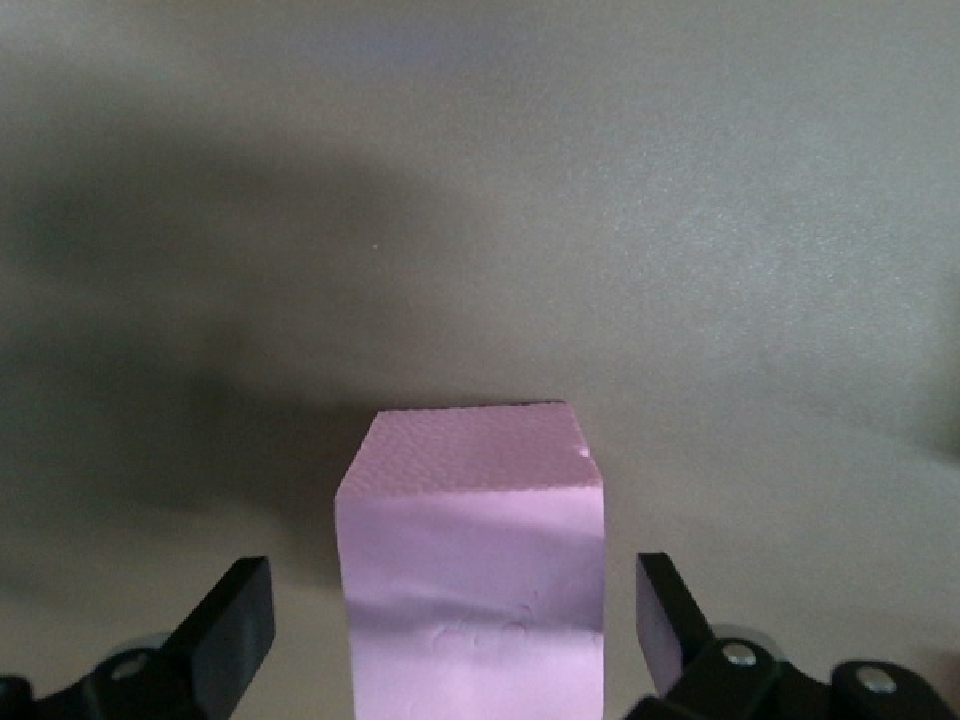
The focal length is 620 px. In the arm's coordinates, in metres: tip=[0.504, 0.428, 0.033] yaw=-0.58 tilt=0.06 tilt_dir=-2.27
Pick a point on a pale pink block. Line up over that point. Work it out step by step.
Pale pink block: at (471, 496)
Spot straight below the gripper: (456, 563)
Error right in the picture ≈ 0.005 m
Error up in the picture ≈ 0.032 m
Picture right, in the arm's axes = (cos(yaw), sin(yaw)) = (cos(-0.58), sin(-0.58)) = (0.836, -0.548)
Picture up, in the arm's axes = (-sin(yaw), cos(yaw)) = (0.548, 0.836)
Move = error right · picture right + error up · picture up = 0.005 · (0.836, -0.548) + 0.032 · (0.548, 0.836) = (0.022, 0.024) m
Target = tip + move = (0.504, 0.428) + (0.022, 0.024) = (0.526, 0.452) m
Length of the move = √(0.022² + 0.024²) = 0.033 m
Lined up before the move (within 0.02 m)? 0.033 ≥ 0.02, so no
